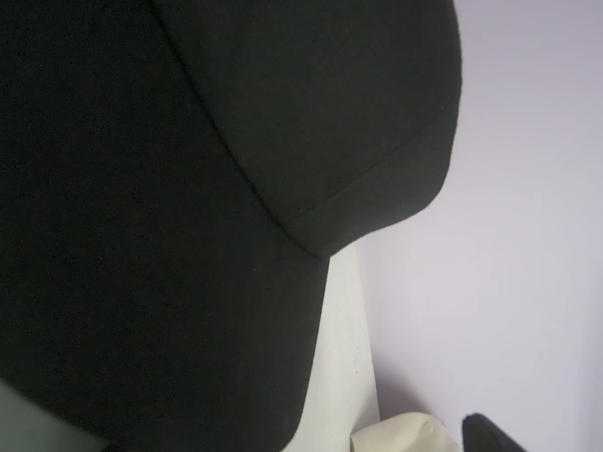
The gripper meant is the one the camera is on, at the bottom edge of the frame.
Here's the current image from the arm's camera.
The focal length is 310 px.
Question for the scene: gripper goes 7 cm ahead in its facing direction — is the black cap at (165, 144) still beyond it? Nope
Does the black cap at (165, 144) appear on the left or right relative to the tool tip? Going by the photo, left.
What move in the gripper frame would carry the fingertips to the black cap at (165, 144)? You'd move 4.3 cm left, 7.6 cm up and 2.9 cm forward.
